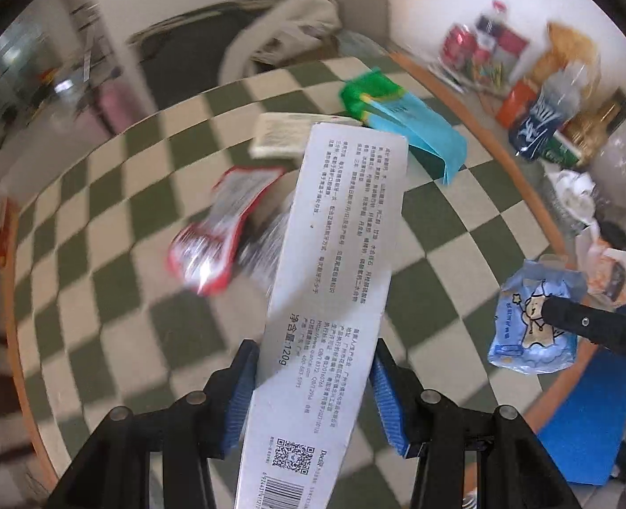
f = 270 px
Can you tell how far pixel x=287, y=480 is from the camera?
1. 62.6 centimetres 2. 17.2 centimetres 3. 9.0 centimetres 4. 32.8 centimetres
3
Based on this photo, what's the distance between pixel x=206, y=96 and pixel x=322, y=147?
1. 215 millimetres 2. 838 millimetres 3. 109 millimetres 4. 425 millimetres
4
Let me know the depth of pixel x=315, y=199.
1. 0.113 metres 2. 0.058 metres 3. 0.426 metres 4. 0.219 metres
1
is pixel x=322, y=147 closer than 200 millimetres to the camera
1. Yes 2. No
1
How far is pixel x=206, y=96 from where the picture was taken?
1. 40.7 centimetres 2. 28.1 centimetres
1
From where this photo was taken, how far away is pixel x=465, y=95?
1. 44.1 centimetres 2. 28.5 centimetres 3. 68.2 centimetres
1
